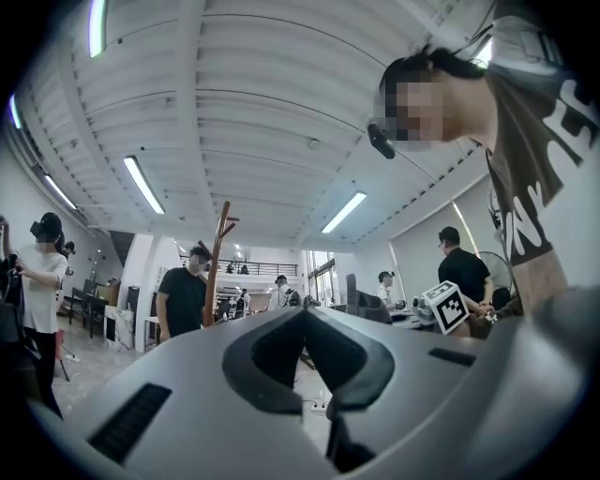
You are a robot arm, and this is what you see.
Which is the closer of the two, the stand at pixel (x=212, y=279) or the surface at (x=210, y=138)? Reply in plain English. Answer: It looks like the stand at pixel (x=212, y=279) is nearer.
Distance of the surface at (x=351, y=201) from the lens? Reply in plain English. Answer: Its depth is about 6.4 feet.
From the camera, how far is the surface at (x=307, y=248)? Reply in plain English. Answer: Estimated at 12.1 feet.
